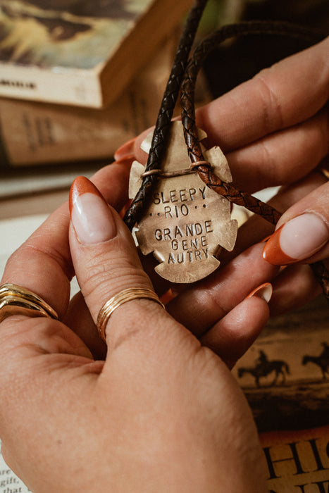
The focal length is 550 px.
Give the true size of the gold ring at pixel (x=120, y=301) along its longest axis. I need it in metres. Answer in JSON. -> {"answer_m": 0.020}
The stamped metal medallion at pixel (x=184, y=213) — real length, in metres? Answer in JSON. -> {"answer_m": 0.060}
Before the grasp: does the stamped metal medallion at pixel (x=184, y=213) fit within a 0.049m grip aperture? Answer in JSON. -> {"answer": true}
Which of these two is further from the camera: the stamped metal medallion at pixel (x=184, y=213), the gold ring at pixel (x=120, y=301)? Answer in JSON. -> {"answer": "stamped metal medallion"}
